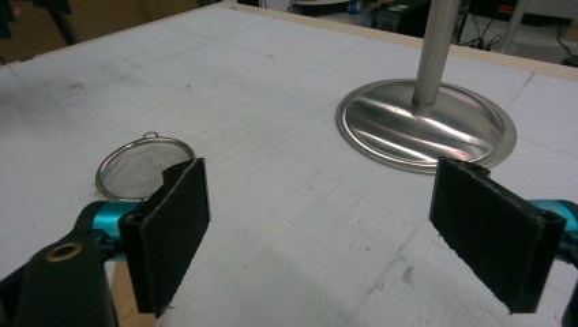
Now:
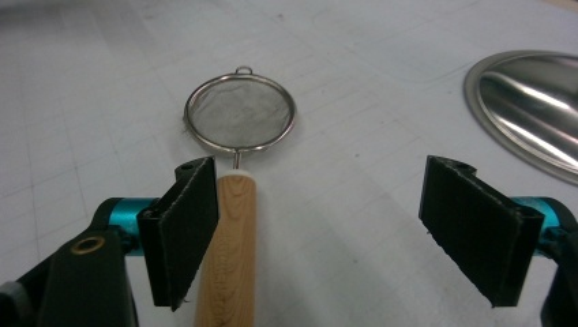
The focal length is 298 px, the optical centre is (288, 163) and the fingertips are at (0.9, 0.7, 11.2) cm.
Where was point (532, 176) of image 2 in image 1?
[386, 172]
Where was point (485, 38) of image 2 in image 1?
[353, 76]
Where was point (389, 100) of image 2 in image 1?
[276, 136]
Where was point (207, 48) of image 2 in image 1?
[124, 122]
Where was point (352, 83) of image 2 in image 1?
[247, 129]
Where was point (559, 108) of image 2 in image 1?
[404, 117]
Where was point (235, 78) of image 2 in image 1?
[139, 143]
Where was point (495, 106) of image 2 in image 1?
[358, 125]
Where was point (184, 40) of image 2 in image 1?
[102, 119]
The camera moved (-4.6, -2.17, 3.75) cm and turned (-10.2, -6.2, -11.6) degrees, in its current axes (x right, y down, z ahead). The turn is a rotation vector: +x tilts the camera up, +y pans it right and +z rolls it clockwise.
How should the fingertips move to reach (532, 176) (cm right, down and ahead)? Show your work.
Match in image 1: (386, 172)
Lens distortion: small
Corrected for the turn = (386, 172) rotated by (10.2, 6.2, 11.6) degrees = (425, 142)
Parallax in x = 425 − 532 = -107 px
Pixels from centre = 425 − 288 = 137 px
Depth = (focal length × move right − pixels from centre × move ahead) ÷ parallax = (298 × (-4.6) − 137 × 3.75) ÷ (-107) = (-1370.8 − 513.75) ÷ (-107) = -1884.55 ÷ (-107) = 17.6 cm
Right of the camera ≈ 14.6 cm
Down from the camera ≈ 0.8 cm
From the fingertips = (right, down, depth) − fingertips = (14.6, 0.8, 17.6) − (0.9, 0.7, 11.2) = (13.7, 0.1, 6.4) cm
Between the fingers? no
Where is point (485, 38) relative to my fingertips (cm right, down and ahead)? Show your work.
Match in image 1: (353, 76)
Lens distortion: small
Corrected for the turn = (353, 76) rotated by (10.2, 6.2, 11.6) degrees = (417, 31)
Parallax in x = 417 − 485 = -68 px
Pixels from centre = 417 − 288 = 129 px
Depth = (focal length × move right − pixels from centre × move ahead) ÷ parallax = (298 × (-4.6) − 129 × 3.75) ÷ (-68) = (-1370.8 − 483.75) ÷ (-68) = -1854.55 ÷ (-68) = 27.3 cm
Right of the camera ≈ 18.4 cm
Down from the camera ≈ -11.5 cm
From the fingertips = (right, down, depth) − fingertips = (18.4, -11.5, 27.3) − (0.9, 0.7, 11.2) = (17.5, -12.2, 16.1) cm
Between the fingers? no
